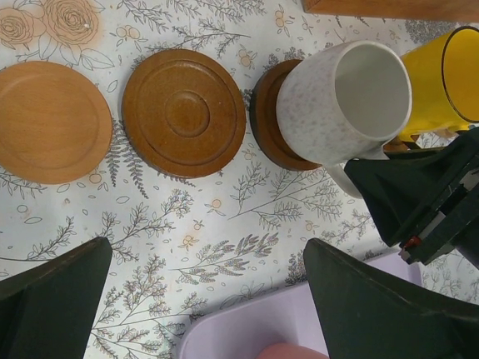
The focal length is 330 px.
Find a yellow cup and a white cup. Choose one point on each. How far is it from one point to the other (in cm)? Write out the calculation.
Yellow cup: pixel (442, 67), depth ≈ 27.7 cm
White cup: pixel (354, 81), depth ≈ 28.1 cm
Gap across the image ≈ 7.6 cm
Depth gap = 28.1 − 27.7 = 0.4 cm
Distance = √(gap across the image² + depth gap²) = √(7.6² + 0.4²) = 7.6 cm
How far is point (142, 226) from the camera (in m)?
0.268
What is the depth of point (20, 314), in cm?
8.1
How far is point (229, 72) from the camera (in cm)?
30.0
